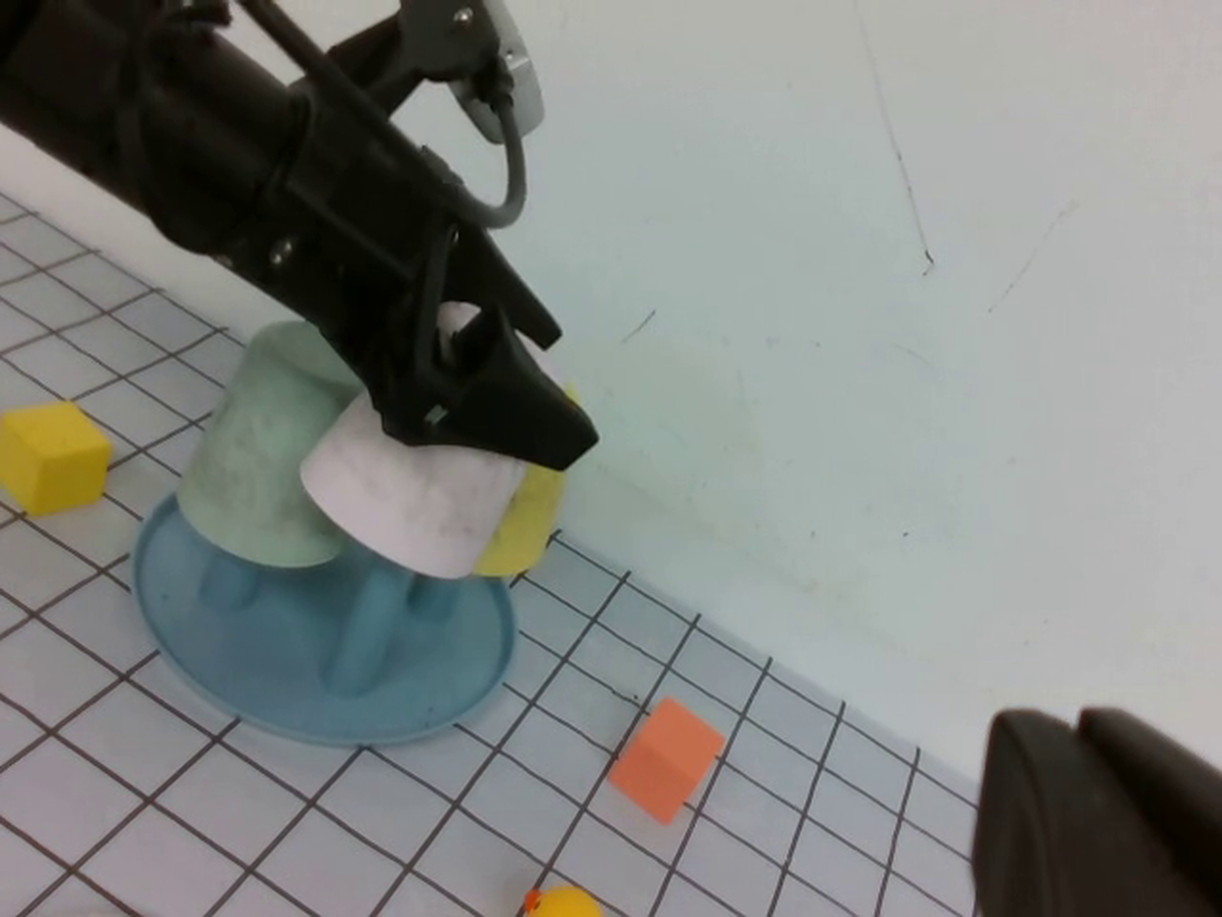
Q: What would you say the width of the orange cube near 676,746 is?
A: 3.0 cm
